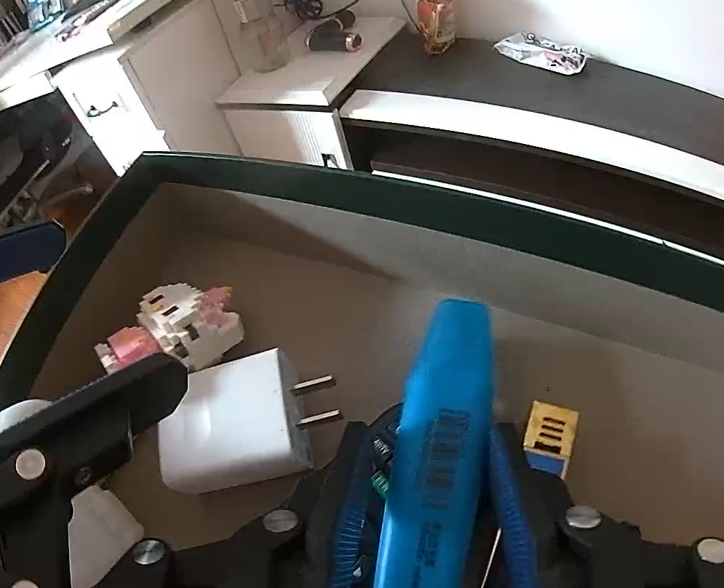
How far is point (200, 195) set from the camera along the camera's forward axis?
185 mm

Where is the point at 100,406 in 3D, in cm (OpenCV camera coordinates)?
(-5.9, 2.3, 8.6)

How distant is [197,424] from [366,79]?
88.3 cm

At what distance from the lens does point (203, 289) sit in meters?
0.20

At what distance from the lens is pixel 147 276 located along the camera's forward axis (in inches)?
7.87

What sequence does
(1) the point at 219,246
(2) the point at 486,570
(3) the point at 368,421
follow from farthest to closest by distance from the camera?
(1) the point at 219,246
(3) the point at 368,421
(2) the point at 486,570

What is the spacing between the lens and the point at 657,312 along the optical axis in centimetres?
12.3

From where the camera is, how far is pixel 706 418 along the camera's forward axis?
12.1cm

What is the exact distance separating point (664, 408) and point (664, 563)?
0.09 meters

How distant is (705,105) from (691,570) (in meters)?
1.00

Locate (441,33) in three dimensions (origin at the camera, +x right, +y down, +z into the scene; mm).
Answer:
(152, -572, 847)

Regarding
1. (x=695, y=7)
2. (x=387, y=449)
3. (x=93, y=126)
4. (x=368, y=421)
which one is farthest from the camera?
(x=93, y=126)

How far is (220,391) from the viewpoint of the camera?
14.0 centimetres

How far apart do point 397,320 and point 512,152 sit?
0.69 meters

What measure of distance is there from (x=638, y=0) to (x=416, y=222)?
3.067ft

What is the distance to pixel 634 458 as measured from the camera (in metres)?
0.12

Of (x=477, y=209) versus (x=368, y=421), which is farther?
(x=368, y=421)

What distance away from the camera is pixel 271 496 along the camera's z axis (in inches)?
5.59

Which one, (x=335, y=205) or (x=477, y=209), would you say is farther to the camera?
(x=335, y=205)

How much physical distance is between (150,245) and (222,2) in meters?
0.87

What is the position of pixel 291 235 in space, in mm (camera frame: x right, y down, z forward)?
(-29, -24, 182)

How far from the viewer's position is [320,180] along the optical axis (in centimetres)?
15.0

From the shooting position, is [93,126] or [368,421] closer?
[368,421]
